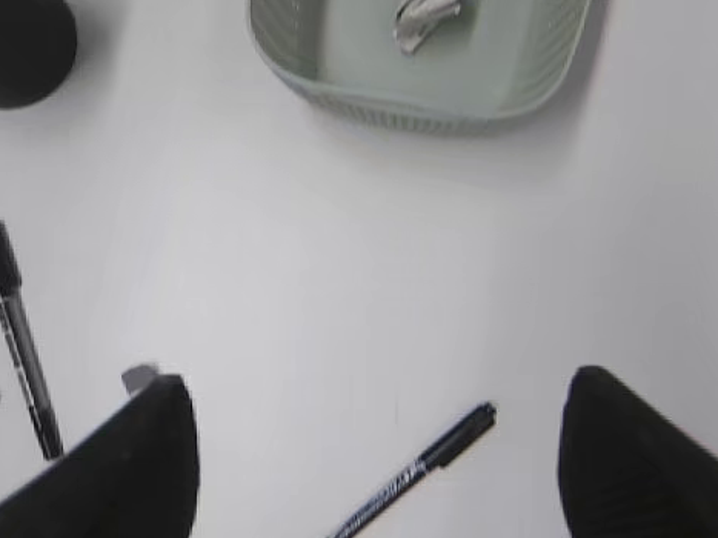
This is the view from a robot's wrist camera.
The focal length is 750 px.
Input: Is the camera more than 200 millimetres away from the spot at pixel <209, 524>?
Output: yes
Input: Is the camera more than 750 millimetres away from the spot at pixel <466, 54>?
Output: no
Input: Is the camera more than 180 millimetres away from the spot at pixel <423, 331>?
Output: yes
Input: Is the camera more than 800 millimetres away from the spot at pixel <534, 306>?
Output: no
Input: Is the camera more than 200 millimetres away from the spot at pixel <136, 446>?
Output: no
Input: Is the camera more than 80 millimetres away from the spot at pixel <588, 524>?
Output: yes
